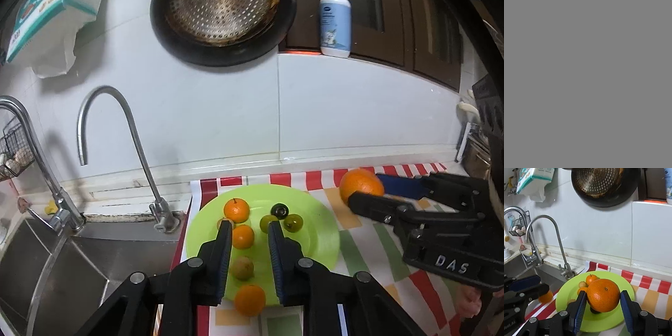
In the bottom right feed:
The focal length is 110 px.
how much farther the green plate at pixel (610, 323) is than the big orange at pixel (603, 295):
8.5 centimetres
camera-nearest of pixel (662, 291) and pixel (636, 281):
pixel (662, 291)
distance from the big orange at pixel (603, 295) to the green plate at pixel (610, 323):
14.1 centimetres
